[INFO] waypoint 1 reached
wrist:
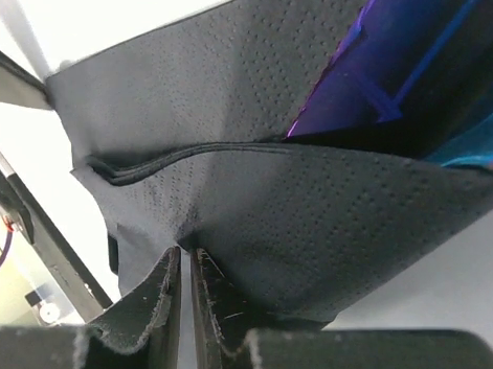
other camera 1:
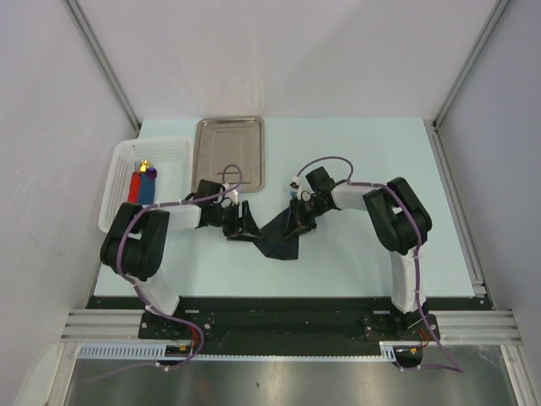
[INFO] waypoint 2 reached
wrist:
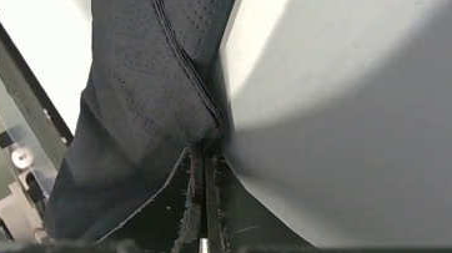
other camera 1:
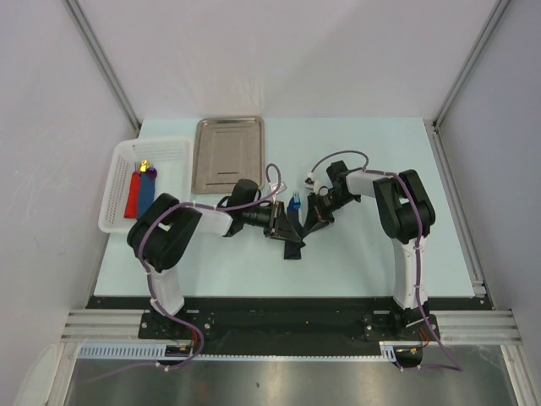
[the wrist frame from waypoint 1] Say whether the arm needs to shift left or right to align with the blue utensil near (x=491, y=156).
right
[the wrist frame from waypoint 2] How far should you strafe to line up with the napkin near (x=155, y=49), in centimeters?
left: 1.3
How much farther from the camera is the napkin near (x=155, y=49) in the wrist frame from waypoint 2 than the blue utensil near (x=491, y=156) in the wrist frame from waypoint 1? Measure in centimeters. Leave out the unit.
6.9
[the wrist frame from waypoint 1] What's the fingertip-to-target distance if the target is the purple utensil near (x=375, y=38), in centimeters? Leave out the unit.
10.0
